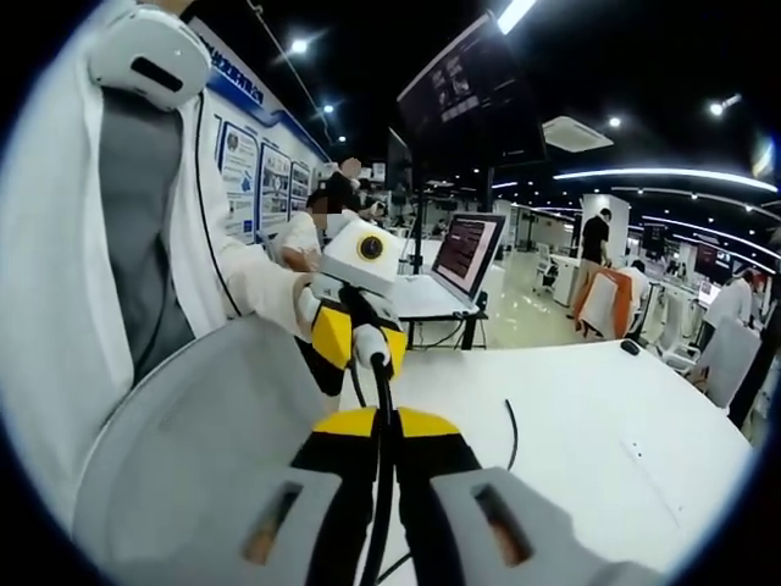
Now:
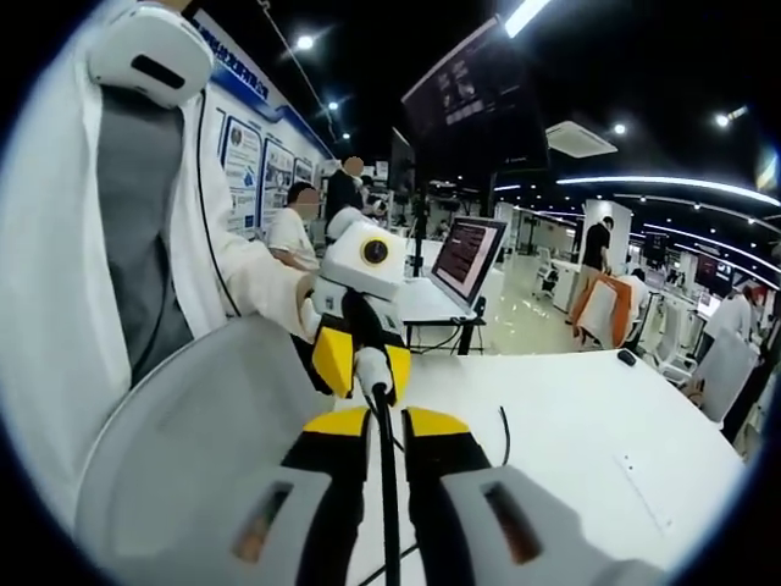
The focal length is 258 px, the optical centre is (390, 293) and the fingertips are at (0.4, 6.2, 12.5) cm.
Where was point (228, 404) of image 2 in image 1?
[231, 404]
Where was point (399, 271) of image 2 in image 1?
[394, 266]
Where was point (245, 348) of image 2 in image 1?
[248, 348]
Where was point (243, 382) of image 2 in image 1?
[246, 382]
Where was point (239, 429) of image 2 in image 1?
[243, 429]
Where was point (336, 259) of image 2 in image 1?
[332, 255]
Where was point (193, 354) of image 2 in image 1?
[194, 353]
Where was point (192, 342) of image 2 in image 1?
[193, 341]
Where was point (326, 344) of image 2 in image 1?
[325, 322]
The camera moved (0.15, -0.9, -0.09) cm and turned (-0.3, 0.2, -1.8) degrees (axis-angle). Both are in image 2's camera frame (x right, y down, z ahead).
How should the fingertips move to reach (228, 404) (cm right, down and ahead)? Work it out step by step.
Same point in image 1: (231, 404)
Lens distortion: too large to triangulate
Estimated depth ~ 24.3 cm
Right of the camera ~ -19.3 cm
Down from the camera ~ 13.3 cm
Offset = (right, down, depth) - fingertips = (-19.3, 13.3, 24.3) - (0.4, 6.2, 12.5) = (-19.7, 7.1, 11.8) cm
Between the fingers? no
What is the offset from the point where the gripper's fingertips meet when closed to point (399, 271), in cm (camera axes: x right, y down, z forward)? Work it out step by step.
Same point in image 1: (394, 266)
Lens distortion: small
With the camera's turn undone = (394, 266) rotated by (0.3, -0.2, 1.8) degrees = (394, 265)
Disparity in y = 265 - 271 = -6 px, too small to triangulate
Estimated depth ~ 25.1 cm
Right of the camera = (x - centre x) * depth / focal length = (399 - 390) * 25.1 / 258 = 0.9 cm
Down from the camera = (y - centre y) * depth / focal length = (271 - 293) * 25.1 / 258 = -2.1 cm
Offset = (right, down, depth) - fingertips = (0.9, -2.1, 25.1) - (0.4, 6.2, 12.5) = (0.5, -8.3, 12.6) cm
Between the fingers? no
